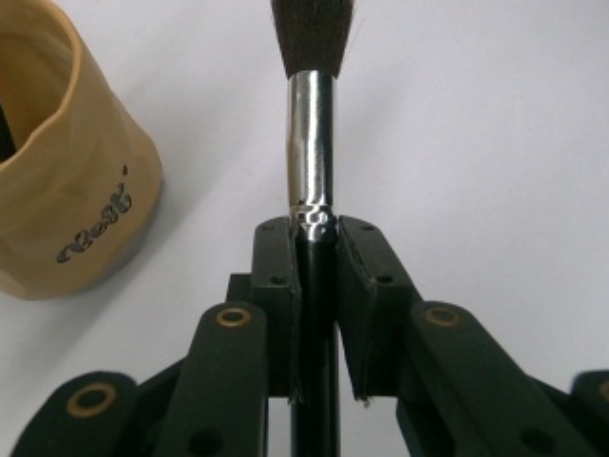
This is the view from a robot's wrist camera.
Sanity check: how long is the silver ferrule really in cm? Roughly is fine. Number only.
4
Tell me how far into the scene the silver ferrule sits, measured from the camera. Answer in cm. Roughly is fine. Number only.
9
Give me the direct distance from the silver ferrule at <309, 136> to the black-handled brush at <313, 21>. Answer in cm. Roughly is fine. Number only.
3
